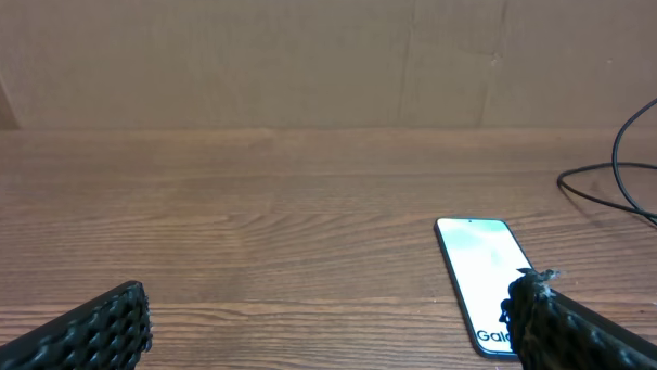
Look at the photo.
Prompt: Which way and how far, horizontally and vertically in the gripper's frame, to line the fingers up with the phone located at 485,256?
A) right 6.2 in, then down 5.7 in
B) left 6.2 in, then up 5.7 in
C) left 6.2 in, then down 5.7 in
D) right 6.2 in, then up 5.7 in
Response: A) right 6.2 in, then down 5.7 in

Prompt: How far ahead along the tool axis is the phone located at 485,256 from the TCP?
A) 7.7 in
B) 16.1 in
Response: A) 7.7 in

